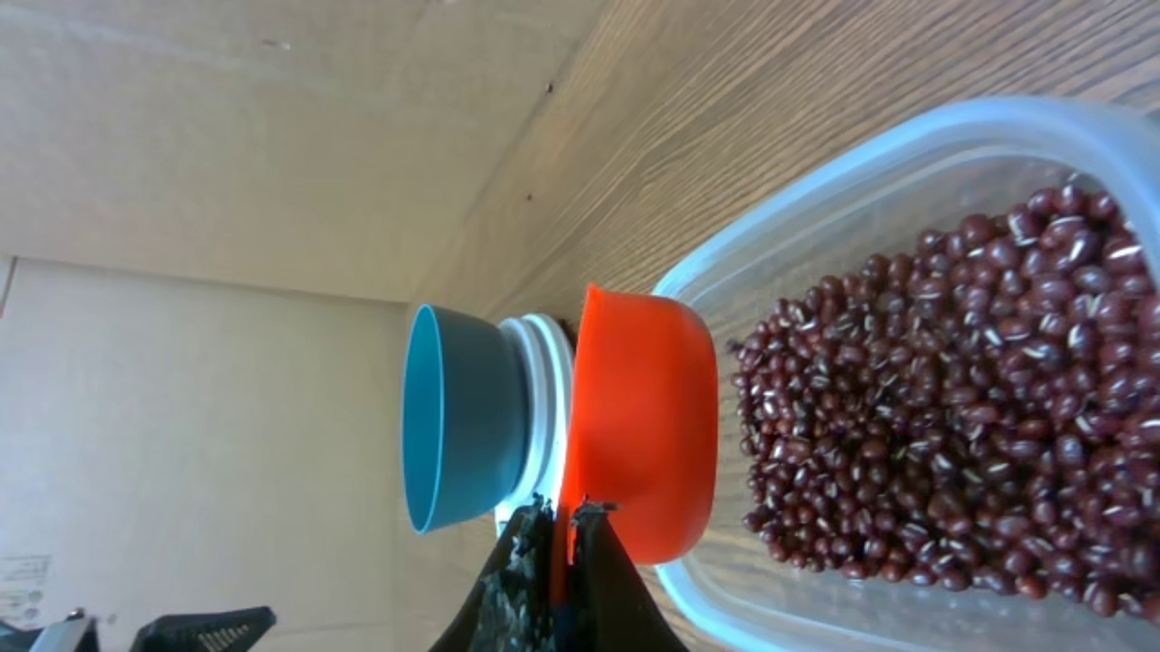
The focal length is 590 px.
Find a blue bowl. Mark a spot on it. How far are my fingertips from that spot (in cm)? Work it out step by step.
Where the fingertips would meet: pixel (574, 538), depth ≈ 9.5 cm
Blue bowl: pixel (464, 392), depth ≈ 37.3 cm
Ahead = object depth − fingertip depth = 37.3 − 9.5 = 27.8 cm
Right of the fingertips ≈ -7.0 cm
Down from the fingertips ≈ 0.9 cm
Distance = √(ahead² + right² + down²) = √(27.8² + (-7.0)² + 0.9²) = 28.7 cm
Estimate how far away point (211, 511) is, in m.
1.030
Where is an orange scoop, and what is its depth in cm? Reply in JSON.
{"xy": [642, 433], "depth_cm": 11.2}
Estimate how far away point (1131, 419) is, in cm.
11.8
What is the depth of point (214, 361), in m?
1.063
